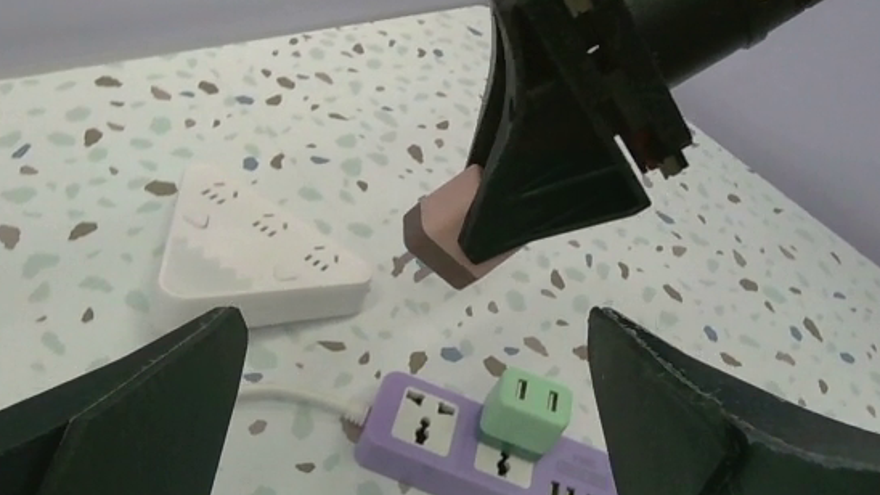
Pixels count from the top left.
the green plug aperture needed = 1.7 inches
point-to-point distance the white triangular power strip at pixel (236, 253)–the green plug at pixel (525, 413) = 7.6 inches
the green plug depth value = 12.9 inches
